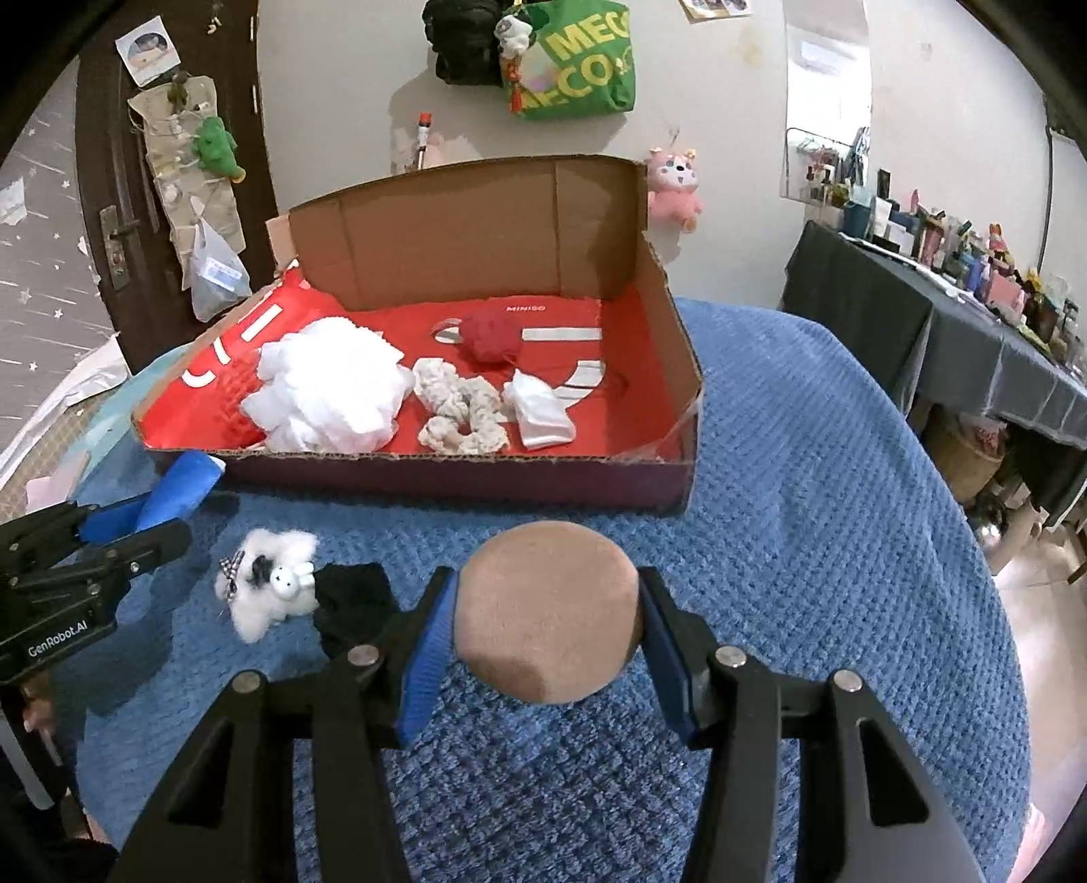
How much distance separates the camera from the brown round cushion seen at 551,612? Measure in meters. Somewhere near 0.105 meters.
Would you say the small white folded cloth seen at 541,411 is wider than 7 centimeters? No.
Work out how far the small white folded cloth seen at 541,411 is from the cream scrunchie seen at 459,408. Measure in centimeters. Looks like 4.3 centimeters.
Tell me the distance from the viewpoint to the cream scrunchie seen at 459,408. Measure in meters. It's roughly 0.214 meters from the lens.
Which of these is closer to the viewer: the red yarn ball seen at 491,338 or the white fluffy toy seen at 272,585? The white fluffy toy.
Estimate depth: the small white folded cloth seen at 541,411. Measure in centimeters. Roughly 21.4 centimeters from the viewpoint.
